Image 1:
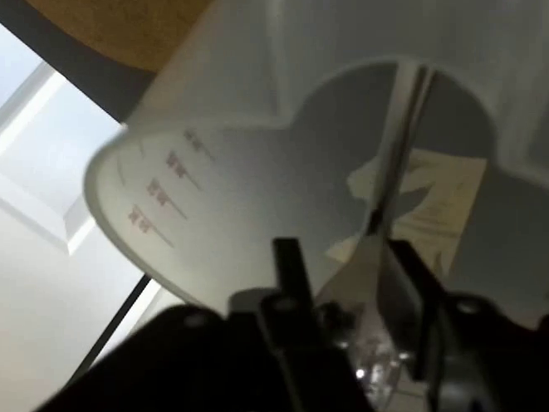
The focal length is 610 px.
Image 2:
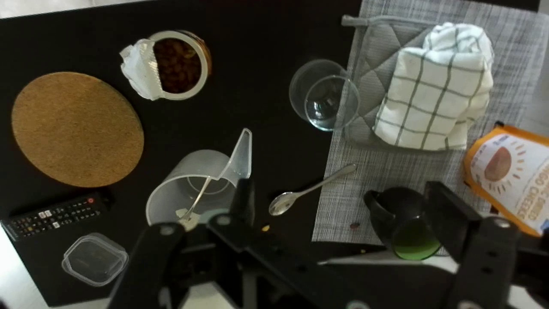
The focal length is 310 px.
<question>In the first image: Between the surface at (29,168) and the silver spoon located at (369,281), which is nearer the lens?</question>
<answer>The silver spoon located at (369,281)</answer>
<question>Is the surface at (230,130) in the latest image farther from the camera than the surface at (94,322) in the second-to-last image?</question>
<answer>No</answer>
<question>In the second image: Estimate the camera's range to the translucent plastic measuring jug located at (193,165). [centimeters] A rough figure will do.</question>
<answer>Approx. 44 centimeters</answer>
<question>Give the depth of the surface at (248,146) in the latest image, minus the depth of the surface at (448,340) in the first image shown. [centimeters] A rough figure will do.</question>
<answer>33 centimeters</answer>
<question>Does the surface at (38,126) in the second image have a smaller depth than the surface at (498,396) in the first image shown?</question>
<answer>No</answer>
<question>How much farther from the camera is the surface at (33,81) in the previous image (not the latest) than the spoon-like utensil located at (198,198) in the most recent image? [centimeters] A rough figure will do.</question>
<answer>39 centimeters</answer>
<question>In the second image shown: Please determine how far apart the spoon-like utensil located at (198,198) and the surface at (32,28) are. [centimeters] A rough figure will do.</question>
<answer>Approx. 33 centimeters</answer>
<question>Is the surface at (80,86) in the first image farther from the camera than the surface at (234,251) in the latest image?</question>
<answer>Yes</answer>
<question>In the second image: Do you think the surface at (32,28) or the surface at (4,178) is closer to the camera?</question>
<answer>The surface at (32,28)</answer>
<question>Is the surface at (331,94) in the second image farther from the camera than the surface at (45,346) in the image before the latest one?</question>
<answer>No</answer>
